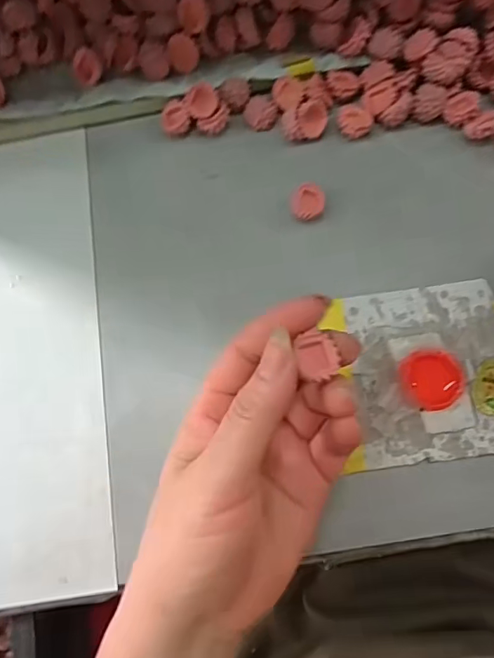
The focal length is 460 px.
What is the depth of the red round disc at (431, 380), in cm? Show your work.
Edge pixels: (398, 379), (465, 379)
Actual size ≈ 3.4 cm
Apparent size = 465 − 398 = 67 px
Depth = focal length × actual size ÷ apparent size = 460 × 3.4 ÷ 67 = 23.3 cm
